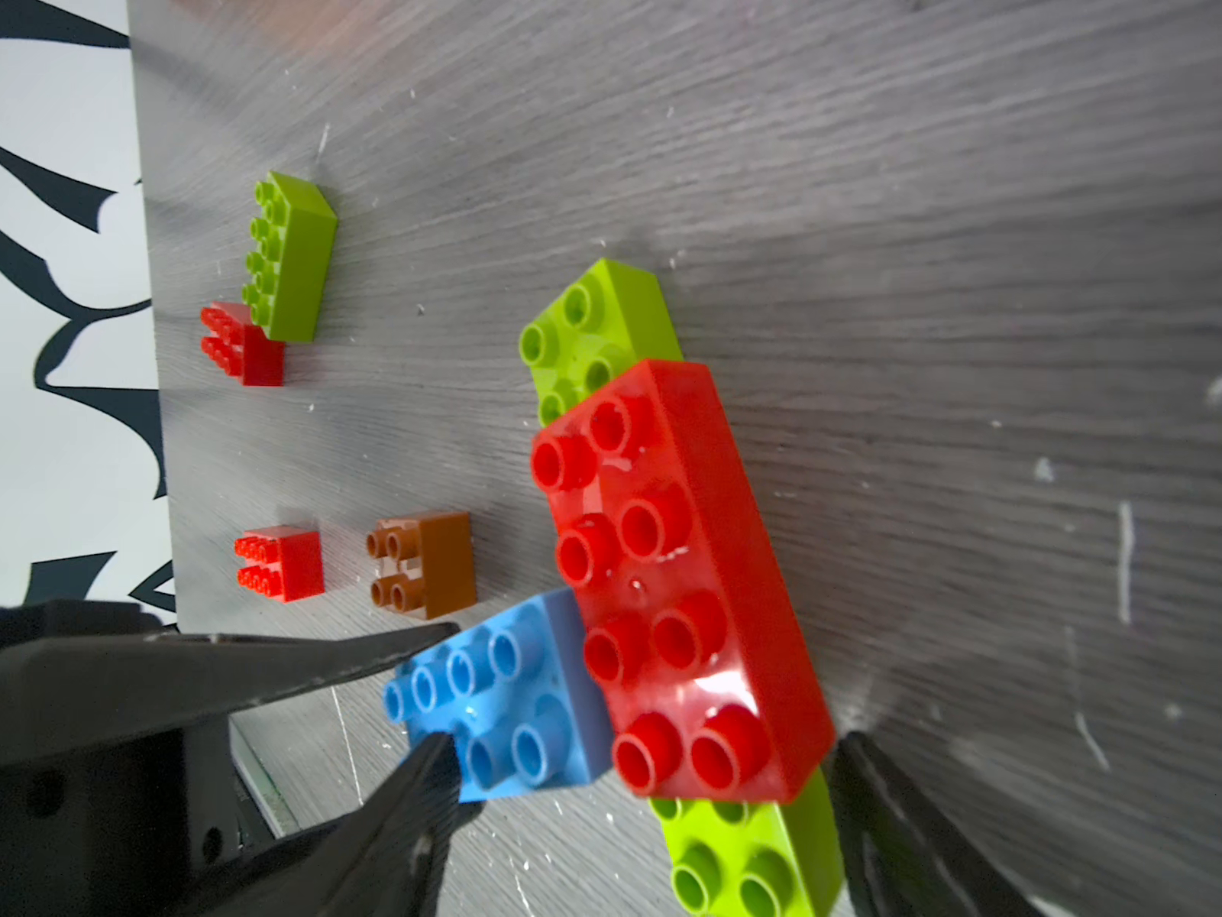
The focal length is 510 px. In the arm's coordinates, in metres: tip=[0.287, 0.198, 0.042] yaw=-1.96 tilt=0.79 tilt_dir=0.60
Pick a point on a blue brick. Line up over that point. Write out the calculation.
Blue brick: at (505, 689)
Where the gripper would land: (656, 755)
Offset right in the picture ≈ -0.025 m
Offset up in the picture ≈ 0.009 m
Picture right, in the arm's axes = (cos(yaw), sin(yaw)) = (cos(-1.96), sin(-1.96)) = (-0.379, -0.925)
Picture up, in the arm's axes = (-sin(yaw), cos(yaw)) = (0.925, -0.379)
Move = offset right * picture right + offset up * picture up = -0.025 * (-0.379, -0.925) + 0.009 * (0.925, -0.379) = (0.018, 0.020) m
Target = tip + move = (0.287, 0.198) + (0.018, 0.020) = (0.305, 0.218) m
Distance to move = sqrt(0.018^2 + 0.020^2) = 0.027 m
Lined up already (within 0.02 m)? 0.027 >= 0.02, so no
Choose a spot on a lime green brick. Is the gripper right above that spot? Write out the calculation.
Lime green brick: at (601, 329)
Where the gripper would land: (656, 755)
Offset right in the picture ≈ -0.018 m
Offset up in the picture ≈ 0.075 m
Picture right, in the arm's axes = (cos(yaw), sin(yaw)) = (cos(-1.96), sin(-1.96)) = (-0.379, -0.925)
Picture up, in the arm's axes = (-sin(yaw), cos(yaw)) = (0.925, -0.379)
Move = offset right * picture right + offset up * picture up = -0.018 * (-0.379, -0.925) + 0.075 * (0.925, -0.379) = (0.076, -0.012) m
Target = tip + move = (0.287, 0.198) + (0.076, -0.012) = (0.363, 0.186) m
Distance to move = sqrt(0.076^2 + (-0.012)^2) = 0.077 m
Lined up (within 0.02 m)? 0.077 >= 0.02, so no
